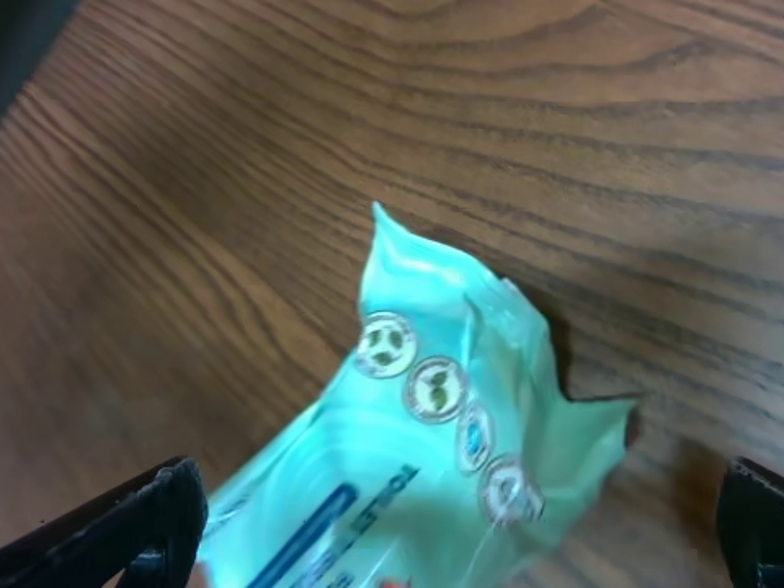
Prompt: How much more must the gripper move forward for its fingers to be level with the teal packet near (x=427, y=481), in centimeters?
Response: ~1.0cm

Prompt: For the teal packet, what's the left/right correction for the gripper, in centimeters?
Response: left by 0.6cm

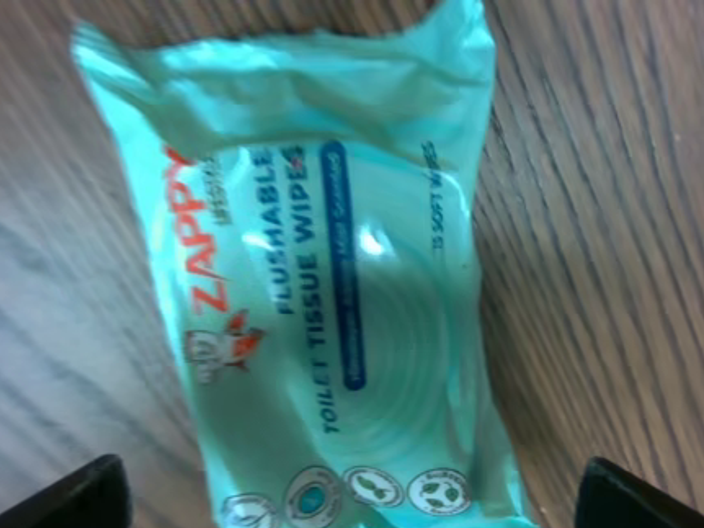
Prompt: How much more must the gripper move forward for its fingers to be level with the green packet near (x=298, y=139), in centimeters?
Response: ~2.7cm

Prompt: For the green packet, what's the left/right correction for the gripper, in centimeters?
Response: left by 0.9cm

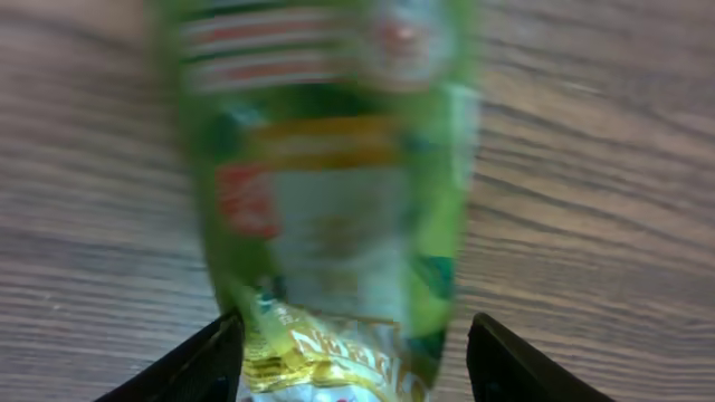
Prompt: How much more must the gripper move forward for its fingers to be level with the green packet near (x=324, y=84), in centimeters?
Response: ~3.2cm

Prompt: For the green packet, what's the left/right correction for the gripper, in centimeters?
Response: left by 0.8cm

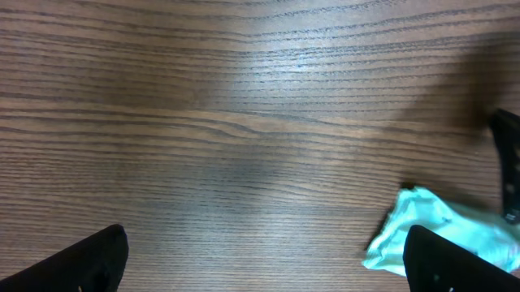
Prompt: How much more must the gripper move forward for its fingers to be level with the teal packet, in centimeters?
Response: ~11.1cm

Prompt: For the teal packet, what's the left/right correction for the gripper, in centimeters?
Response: right by 19.5cm

